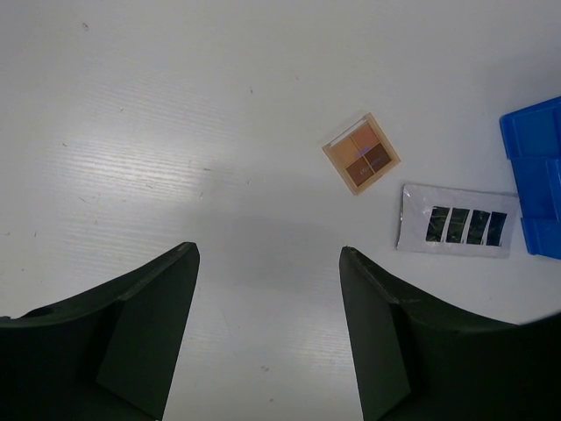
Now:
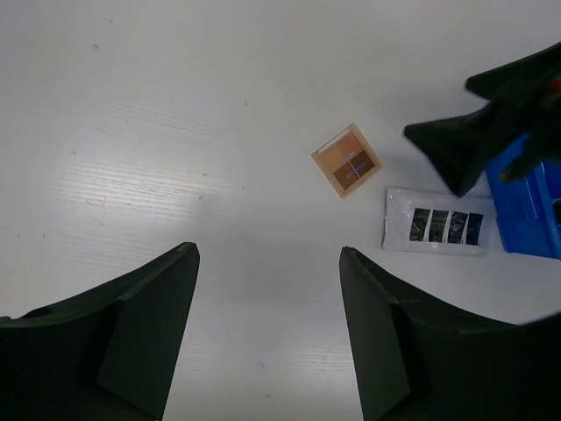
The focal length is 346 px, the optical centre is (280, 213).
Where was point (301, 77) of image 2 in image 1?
[314, 61]
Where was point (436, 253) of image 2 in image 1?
[454, 254]
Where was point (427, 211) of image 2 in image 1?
[446, 210]
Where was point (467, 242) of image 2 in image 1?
[488, 243]
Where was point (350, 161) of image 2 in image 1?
[364, 155]
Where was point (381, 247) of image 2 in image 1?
[395, 247]
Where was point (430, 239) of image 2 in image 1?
[448, 240]
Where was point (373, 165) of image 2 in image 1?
[390, 159]
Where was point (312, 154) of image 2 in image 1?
[323, 147]
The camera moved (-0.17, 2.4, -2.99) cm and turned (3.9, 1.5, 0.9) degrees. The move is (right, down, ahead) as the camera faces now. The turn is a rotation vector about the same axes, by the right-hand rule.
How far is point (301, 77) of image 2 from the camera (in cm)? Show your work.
In image 1: (314, 61)
Lens distortion: small
Without the rotation = (314, 61) rotated by (-3.9, -1.5, -0.9) degrees = (302, 88)
Disparity in y = 88 - 77 = 11 px
Pixels from centre = 88 - 213 = -125 px
Depth = (focal length × move down - pixels from centre × move ahead) / disparity = (346 × 2.4 - (-125) × (-2.99)) / 11 = (830.4 - 373.75) / 11 = 456.65 / 11 = 41.5 cm
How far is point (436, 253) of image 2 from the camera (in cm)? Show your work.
In image 1: (454, 254)
Lens distortion: small
Without the rotation = (454, 254) rotated by (-3.9, -1.5, -0.9) degrees = (445, 275)
Disparity in y = 275 - 253 = 22 px
Pixels from centre = 275 - 213 = 62 px
Depth = (focal length × move down - pixels from centre × move ahead) / disparity = (346 × 2.4 - 62 × (-2.99)) / 22 = (830.4 - (-185.38)) / 22 = 1015.78 / 22 = 46.2 cm
